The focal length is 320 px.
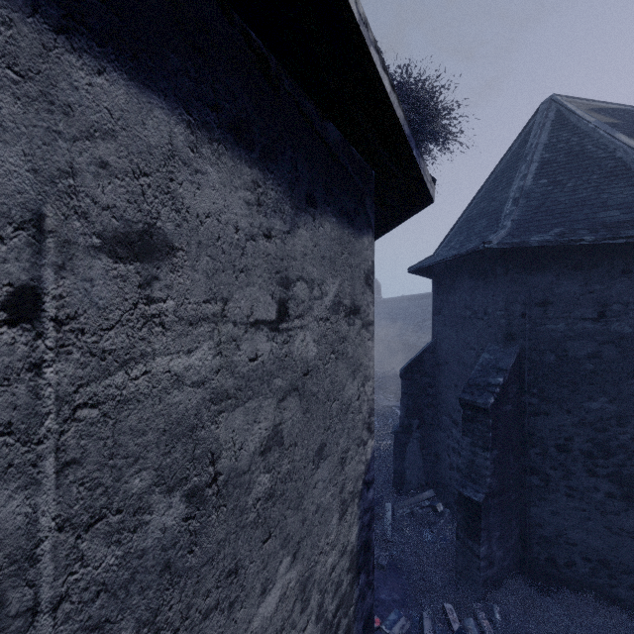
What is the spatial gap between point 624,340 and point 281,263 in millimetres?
7185

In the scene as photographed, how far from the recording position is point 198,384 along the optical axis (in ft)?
4.75

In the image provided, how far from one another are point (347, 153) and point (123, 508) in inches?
115

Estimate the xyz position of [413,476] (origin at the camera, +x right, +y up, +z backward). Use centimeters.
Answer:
(295, -488, -967)

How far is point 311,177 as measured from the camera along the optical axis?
231 cm

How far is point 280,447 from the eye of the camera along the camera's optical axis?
78.2 inches

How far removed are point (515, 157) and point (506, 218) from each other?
106 inches

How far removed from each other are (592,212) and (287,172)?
7118 millimetres

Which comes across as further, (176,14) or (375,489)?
(375,489)

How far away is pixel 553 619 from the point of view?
5.72 m

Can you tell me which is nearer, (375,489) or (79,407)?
(79,407)

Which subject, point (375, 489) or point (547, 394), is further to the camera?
point (375, 489)

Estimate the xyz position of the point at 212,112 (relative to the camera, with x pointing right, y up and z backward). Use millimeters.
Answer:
(-500, 978, -1516)

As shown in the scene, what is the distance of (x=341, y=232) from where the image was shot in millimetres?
2736

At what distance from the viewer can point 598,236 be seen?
5.64 meters

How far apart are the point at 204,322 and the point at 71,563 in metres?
0.93

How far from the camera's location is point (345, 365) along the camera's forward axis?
2807mm

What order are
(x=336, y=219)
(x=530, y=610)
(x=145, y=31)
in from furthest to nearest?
1. (x=530, y=610)
2. (x=336, y=219)
3. (x=145, y=31)

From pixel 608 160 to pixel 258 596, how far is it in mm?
9554

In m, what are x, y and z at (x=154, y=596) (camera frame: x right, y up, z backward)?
(-0.65, -1.11, -1.26)

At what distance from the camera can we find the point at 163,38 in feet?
4.26

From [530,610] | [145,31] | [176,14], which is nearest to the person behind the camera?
[145,31]

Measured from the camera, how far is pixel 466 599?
20.2ft
